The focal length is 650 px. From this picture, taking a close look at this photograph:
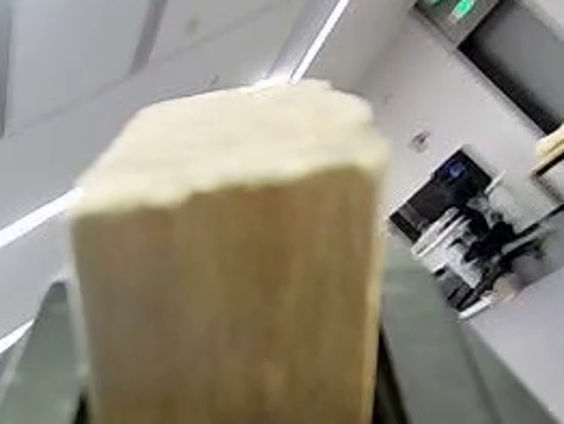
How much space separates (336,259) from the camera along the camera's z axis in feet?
0.19

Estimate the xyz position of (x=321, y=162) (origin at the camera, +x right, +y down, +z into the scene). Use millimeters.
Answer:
(3, -4, 56)

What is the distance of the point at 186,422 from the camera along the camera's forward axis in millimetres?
62

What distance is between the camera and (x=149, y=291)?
57mm

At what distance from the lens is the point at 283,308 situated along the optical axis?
5.9 centimetres

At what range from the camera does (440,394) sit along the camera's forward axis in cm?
6.3

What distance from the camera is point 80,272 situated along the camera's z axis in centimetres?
5.7

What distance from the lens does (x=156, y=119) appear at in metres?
0.07

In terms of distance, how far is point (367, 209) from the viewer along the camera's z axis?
5.7 centimetres

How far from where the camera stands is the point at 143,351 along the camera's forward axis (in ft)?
0.19
